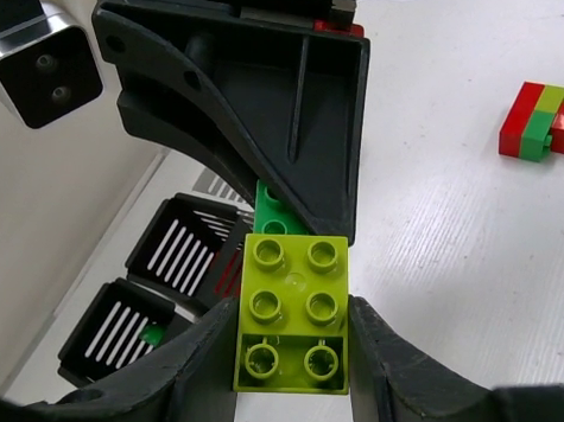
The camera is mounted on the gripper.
Prompt: Keeping the green brick at (x=292, y=308) where it is, which way must the green lego at (x=536, y=138) be moved to reach it, right or left?
a: right
b: left
Response: b: left

Prompt: In the image, does the green lego at (x=536, y=138) appear up or down from the green brick at (x=292, y=308)?
a: down
b: up
Response: b: up

Prompt: So the gripper opens to 60 millimeters. Is the green lego at (x=536, y=138) narrow enough for it?
a: No
b: Yes
Response: b: Yes

Prompt: Quick one: the green brick at (x=292, y=308) wider than 70 millimeters?
a: Yes
b: No
Response: b: No

Prompt: In comparison to the green lego at (x=536, y=138), how is the green brick at (x=292, y=308) placed relative to the camera: closer or farther?
a: closer
b: farther
Response: a: closer

